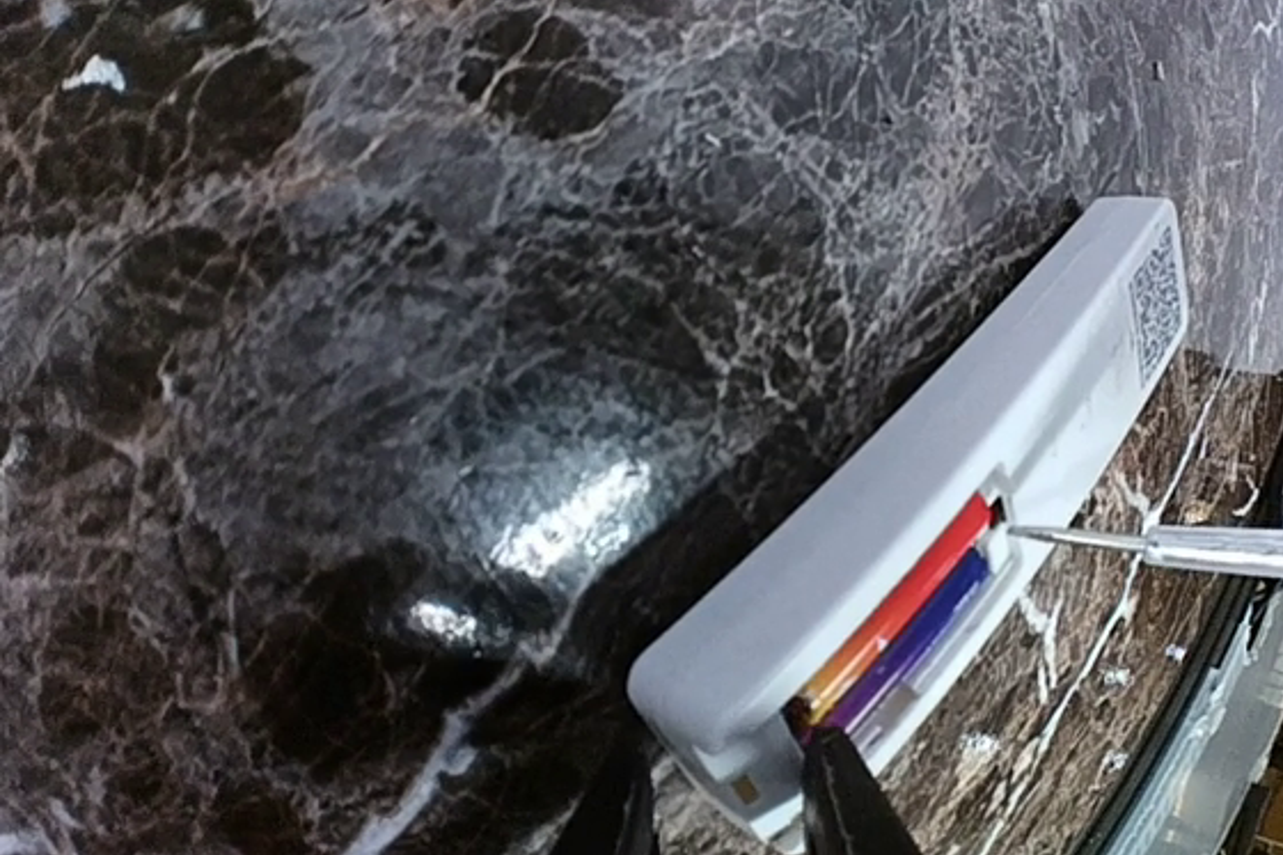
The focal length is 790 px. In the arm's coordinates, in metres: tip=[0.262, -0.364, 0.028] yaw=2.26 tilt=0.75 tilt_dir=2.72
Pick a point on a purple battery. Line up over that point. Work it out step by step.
Purple battery: at (933, 617)
Where the gripper would land: (732, 761)
Gap right in the picture ≈ 0.035 m
Gap up in the picture ≈ 0.011 m
Picture right, in the arm's axes = (cos(yaw), sin(yaw)) = (cos(2.26), sin(2.26)) = (-0.636, 0.772)
Picture up, in the arm's axes = (-sin(yaw), cos(yaw)) = (-0.772, -0.636)
Move = gap right * picture right + gap up * picture up = 0.035 * (-0.636, 0.772) + 0.011 * (-0.772, -0.636) = (-0.031, 0.020) m
Goal = tip + move = (0.262, -0.364) + (-0.031, 0.020) = (0.231, -0.344) m
Length of the move = sqrt((-0.031)^2 + 0.020^2) = 0.037 m
Lined up before moving (within 0.02 m)? 0.037 >= 0.02, so no
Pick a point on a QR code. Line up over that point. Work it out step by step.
QR code: at (1158, 278)
Where the gripper would land: (732, 761)
Gap right in the picture ≈ 0.111 m
Gap up in the picture ≈ 0.060 m
Picture right, in the arm's axes = (cos(yaw), sin(yaw)) = (cos(2.26), sin(2.26)) = (-0.636, 0.772)
Picture up, in the arm's axes = (-sin(yaw), cos(yaw)) = (-0.772, -0.636)
Move = gap right * picture right + gap up * picture up = 0.111 * (-0.636, 0.772) + 0.060 * (-0.772, -0.636) = (-0.117, 0.048) m
Goal = tip + move = (0.262, -0.364) + (-0.117, 0.048) = (0.145, -0.316) m
Length of the move = sqrt((-0.117)^2 + 0.048^2) = 0.126 m
Lined up before moving (within 0.02 m)? 0.126 >= 0.02, so no
